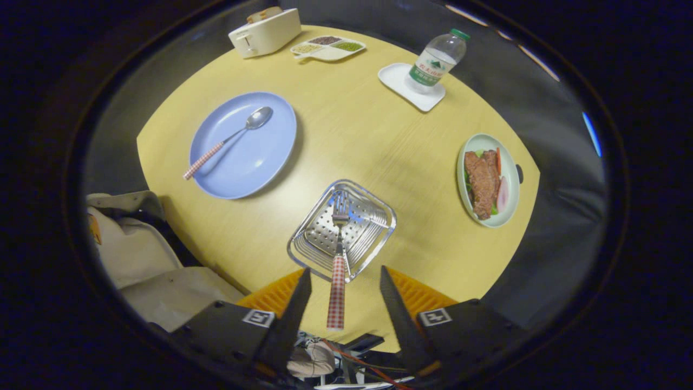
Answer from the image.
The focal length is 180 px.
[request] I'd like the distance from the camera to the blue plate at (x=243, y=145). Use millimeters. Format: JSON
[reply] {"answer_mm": 246}
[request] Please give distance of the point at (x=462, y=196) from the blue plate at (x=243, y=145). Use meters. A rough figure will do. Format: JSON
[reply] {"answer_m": 0.39}
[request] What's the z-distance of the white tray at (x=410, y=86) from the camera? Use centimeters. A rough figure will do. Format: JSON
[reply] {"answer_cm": 26}
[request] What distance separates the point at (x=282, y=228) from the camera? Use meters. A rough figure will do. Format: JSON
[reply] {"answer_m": 0.26}
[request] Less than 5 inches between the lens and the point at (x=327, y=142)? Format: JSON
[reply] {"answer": false}
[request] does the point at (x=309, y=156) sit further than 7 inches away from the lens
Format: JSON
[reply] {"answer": true}
